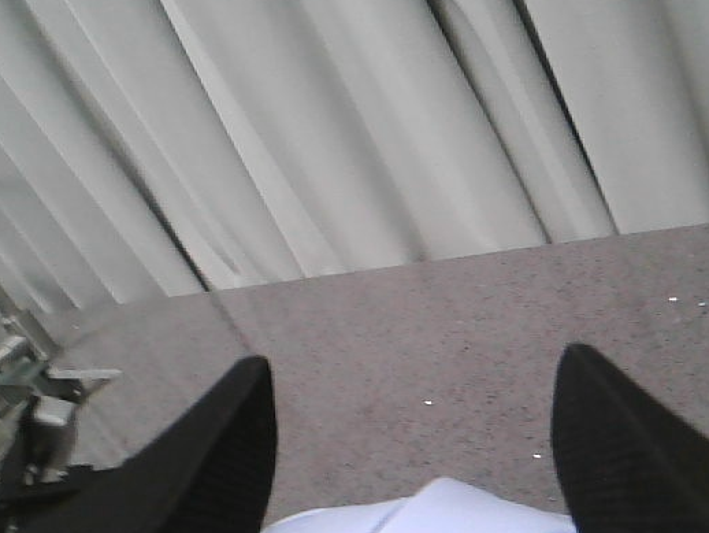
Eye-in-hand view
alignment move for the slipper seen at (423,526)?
0.2 inches right / 7.2 inches down
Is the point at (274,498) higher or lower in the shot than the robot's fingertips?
lower
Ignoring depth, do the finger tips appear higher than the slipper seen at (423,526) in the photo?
yes
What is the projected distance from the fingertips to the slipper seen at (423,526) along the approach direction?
about 6.0 inches
